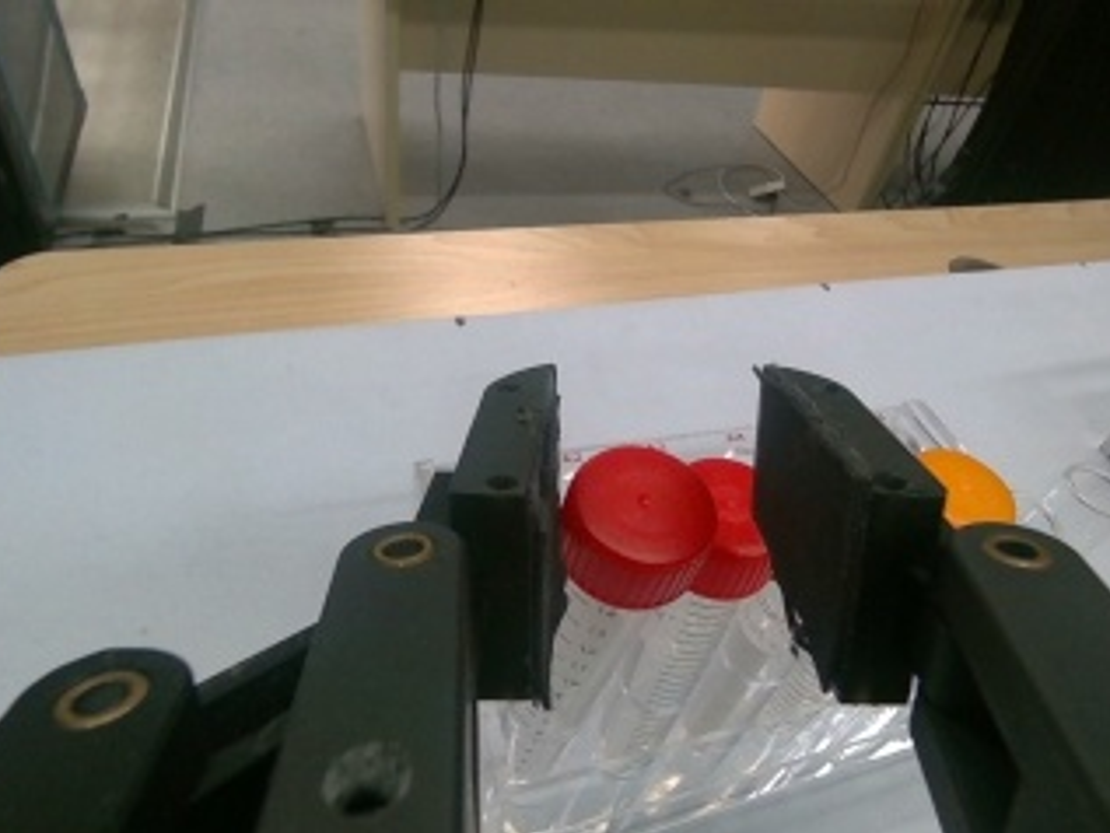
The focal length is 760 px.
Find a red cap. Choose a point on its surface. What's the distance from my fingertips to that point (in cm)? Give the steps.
Where the fingertips would meet: pixel (648, 434), depth: about 11.2 cm
Red cap: pixel (639, 509), depth: about 10.1 cm
Ahead = object depth - fingertip depth = 10.1 - 11.2 = -1.1 cm
Right of the fingertips: about -0.2 cm
Down from the fingertips: about 1.0 cm
Distance = sqrt(ahead^2 + right^2 + down^2) = sqrt((-1.1)^2 + (-0.2)^2 + 1.0^2) = 1.5 cm
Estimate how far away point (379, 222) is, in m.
1.62
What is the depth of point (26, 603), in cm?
22.0
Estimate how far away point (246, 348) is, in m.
0.31
